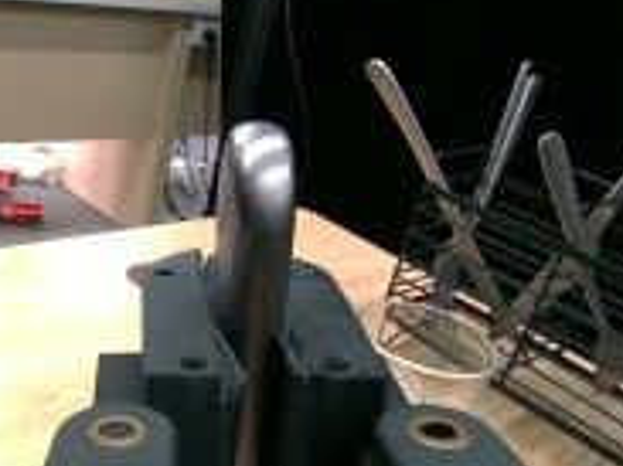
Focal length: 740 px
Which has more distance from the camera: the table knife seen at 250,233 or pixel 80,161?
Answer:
Pixel 80,161
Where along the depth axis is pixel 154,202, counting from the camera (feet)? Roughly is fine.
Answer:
7 feet
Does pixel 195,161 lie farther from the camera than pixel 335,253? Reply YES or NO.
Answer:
YES
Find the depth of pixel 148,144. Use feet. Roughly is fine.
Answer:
7 feet
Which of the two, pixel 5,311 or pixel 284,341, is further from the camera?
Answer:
Pixel 5,311
